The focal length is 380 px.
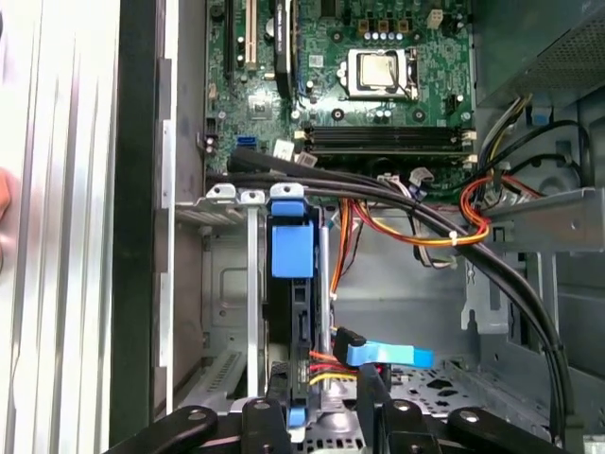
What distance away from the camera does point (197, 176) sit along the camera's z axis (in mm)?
306

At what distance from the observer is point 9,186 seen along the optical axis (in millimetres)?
350

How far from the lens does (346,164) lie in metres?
0.320

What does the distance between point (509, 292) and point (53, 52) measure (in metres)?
0.447

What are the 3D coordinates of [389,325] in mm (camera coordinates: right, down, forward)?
(80, 87, 344)

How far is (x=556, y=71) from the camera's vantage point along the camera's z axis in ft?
0.935

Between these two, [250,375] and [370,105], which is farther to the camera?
[370,105]

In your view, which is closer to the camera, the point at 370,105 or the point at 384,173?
the point at 384,173

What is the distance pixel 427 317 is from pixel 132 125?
11.41 inches

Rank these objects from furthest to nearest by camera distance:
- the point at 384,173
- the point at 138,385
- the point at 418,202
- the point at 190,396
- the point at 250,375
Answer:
the point at 384,173 → the point at 418,202 → the point at 190,396 → the point at 250,375 → the point at 138,385

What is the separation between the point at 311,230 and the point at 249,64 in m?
0.210

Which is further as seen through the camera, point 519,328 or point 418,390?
point 519,328

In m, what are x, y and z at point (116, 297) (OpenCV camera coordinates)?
(-0.087, 0.030, 0.173)

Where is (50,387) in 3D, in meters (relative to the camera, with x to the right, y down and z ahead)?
(-0.231, 0.142, 0.338)

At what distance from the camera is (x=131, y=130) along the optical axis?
17.8 centimetres

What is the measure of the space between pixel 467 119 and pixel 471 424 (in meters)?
0.303

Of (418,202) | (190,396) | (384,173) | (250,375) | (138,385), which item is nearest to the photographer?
(138,385)

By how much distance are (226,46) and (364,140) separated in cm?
15.1

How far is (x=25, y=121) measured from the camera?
0.355 meters

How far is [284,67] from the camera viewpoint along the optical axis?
0.900ft

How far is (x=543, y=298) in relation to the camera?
9.67 inches

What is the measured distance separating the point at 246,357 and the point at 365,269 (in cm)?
13.1

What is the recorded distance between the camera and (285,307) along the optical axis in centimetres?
19.4
